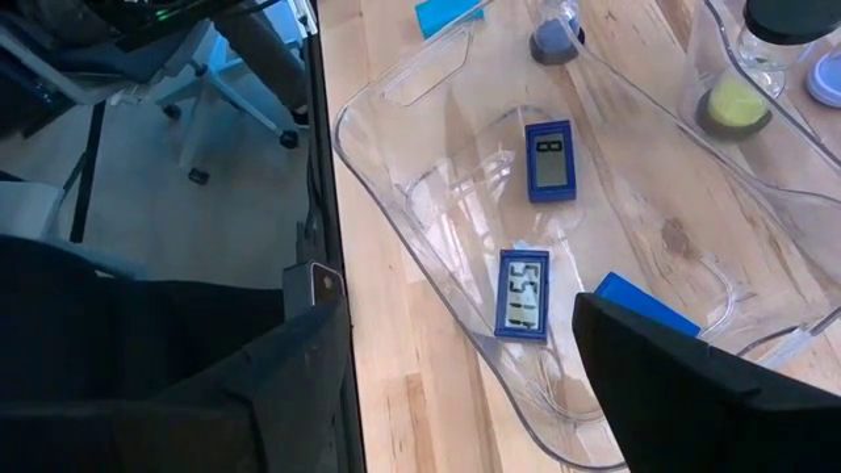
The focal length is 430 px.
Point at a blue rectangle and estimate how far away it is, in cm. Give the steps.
Pixel: (509, 255)
Edge pixels: (520, 338), (526, 250)
Apparent size = √((526 − 520)² + (338 − 250)²) = 88 px
Actual size ≈ 6.1 cm
Depth = focal length × actual size ÷ apparent size = 430 × 6.1 ÷ 88 = 29.8 cm
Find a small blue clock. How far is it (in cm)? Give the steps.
Pixel: (549, 163)
Edge pixels: (527, 163), (573, 160)
Apparent size = √((573 − 527)² + (163 − 160)²) = 46 px
Actual size ≈ 3.4 cm
Depth = focal length × actual size ÷ apparent size = 430 × 3.4 ÷ 46 = 31.8 cm
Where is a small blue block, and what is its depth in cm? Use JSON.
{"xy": [620, 291], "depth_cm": 27.3}
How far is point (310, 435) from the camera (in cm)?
8.0
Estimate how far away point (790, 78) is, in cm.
31.0
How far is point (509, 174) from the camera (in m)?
0.347
